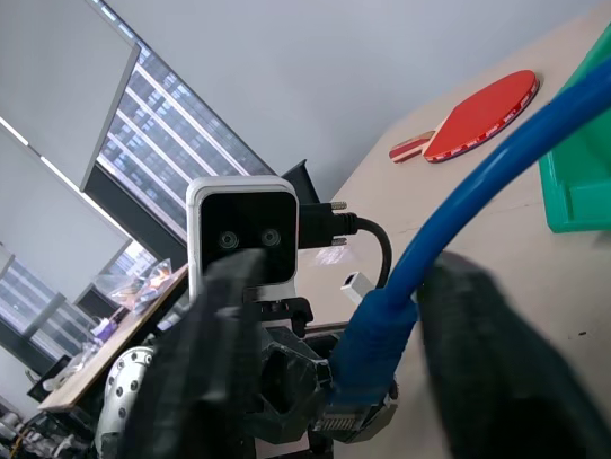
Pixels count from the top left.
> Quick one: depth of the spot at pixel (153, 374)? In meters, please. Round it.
Approx. 0.07 meters.
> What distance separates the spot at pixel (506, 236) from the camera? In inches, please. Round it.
Approx. 13 inches.
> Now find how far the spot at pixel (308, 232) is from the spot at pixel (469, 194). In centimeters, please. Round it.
Approx. 14 centimeters.
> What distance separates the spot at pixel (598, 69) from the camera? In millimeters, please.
Approx. 62 millimeters.
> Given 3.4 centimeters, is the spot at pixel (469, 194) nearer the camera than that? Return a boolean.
False
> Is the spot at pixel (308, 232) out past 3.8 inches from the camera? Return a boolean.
True
